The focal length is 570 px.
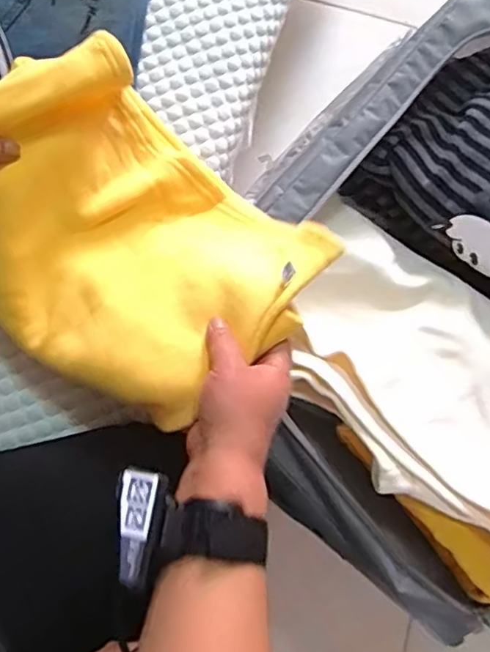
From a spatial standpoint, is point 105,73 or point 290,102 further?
point 290,102

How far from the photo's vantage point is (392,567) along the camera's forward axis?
1.980ft

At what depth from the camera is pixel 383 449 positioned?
583mm

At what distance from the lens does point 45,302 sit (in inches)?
19.34

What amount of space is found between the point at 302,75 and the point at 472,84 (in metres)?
0.512

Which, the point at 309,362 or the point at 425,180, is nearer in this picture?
the point at 309,362

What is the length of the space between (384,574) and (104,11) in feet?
2.037

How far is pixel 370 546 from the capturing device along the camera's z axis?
60.6 centimetres

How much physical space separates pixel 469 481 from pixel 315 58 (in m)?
0.864

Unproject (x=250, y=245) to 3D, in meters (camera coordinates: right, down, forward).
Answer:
(0.002, -0.073, 0.505)

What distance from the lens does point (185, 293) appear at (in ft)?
1.623

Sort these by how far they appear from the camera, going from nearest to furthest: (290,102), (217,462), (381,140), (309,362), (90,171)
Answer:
(217,462) < (90,171) < (309,362) < (381,140) < (290,102)

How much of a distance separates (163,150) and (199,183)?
5.0 centimetres

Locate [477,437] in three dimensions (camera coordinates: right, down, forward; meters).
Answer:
(0.216, 0.101, 0.609)

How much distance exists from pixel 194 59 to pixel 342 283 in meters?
0.299

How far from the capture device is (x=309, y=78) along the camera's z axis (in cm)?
113.6

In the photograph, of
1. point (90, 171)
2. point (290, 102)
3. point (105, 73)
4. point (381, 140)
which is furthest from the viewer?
point (290, 102)

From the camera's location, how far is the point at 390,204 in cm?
71.1

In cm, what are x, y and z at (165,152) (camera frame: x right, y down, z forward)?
(-8.1, -17.6, 54.6)

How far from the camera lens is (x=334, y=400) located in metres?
0.590

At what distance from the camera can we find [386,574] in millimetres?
606

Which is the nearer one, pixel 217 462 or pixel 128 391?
pixel 217 462

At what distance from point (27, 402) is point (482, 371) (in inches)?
18.31
